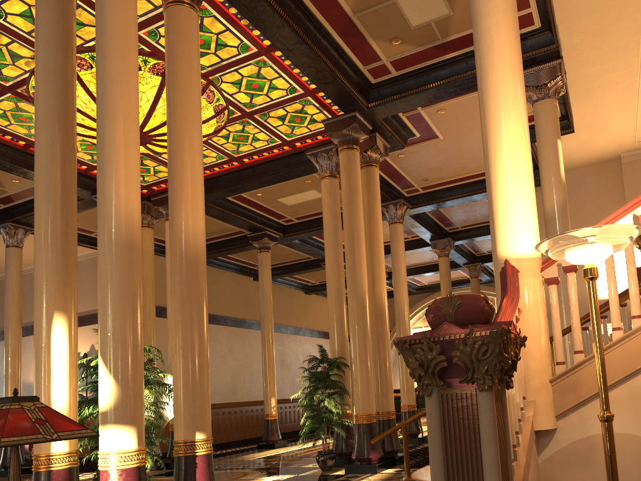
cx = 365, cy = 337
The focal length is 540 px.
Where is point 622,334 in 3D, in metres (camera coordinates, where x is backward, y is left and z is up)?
(-3.70, -1.76, 0.02)

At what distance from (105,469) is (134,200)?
226 centimetres

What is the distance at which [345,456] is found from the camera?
969cm

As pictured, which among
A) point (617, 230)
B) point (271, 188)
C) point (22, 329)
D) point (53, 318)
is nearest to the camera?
point (617, 230)

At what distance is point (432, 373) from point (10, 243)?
13991mm

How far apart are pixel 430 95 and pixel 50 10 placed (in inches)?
214

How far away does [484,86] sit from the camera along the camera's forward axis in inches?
163

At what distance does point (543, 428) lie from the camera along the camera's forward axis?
12.4 feet

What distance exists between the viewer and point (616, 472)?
9.77 ft

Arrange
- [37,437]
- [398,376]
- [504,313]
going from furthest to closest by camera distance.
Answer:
[398,376], [504,313], [37,437]

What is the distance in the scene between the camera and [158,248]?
54.0 ft

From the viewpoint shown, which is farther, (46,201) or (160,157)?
(160,157)

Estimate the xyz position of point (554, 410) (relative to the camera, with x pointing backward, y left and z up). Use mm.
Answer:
(-3841, -1355, -515)

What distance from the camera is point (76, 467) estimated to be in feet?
16.0

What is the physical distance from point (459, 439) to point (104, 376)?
3.35 metres

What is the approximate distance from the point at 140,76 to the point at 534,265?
6.62 metres

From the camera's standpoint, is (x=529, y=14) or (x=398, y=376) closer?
(x=529, y=14)

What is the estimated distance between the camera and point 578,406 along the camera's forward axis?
3812mm

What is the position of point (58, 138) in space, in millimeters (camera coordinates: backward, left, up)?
(-5043, 2850, 1841)

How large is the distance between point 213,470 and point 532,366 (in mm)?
3167

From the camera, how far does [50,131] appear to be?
16.5 feet

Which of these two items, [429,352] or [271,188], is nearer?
[429,352]

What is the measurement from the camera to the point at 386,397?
31.0ft
